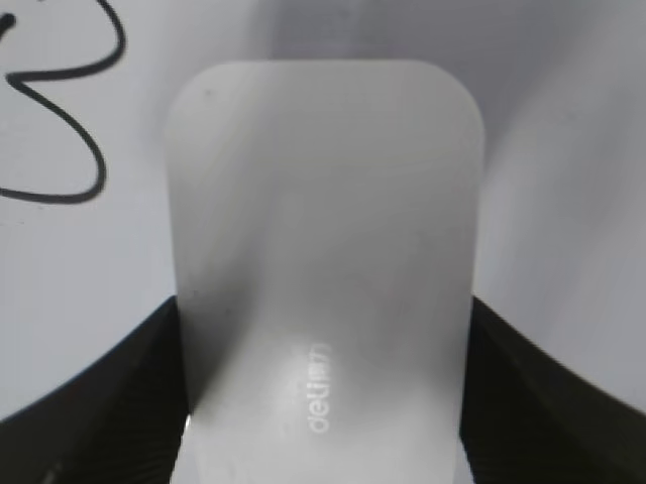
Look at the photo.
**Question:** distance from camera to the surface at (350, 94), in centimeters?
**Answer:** about 9.5 centimeters

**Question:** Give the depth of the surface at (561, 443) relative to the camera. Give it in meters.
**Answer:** about 0.065 meters

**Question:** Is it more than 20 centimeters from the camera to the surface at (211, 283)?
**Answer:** no

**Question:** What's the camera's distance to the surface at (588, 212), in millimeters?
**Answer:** about 175 millimeters

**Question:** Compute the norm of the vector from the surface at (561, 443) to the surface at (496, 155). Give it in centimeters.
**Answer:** about 11.9 centimeters

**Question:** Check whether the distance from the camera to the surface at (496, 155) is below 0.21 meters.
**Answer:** yes

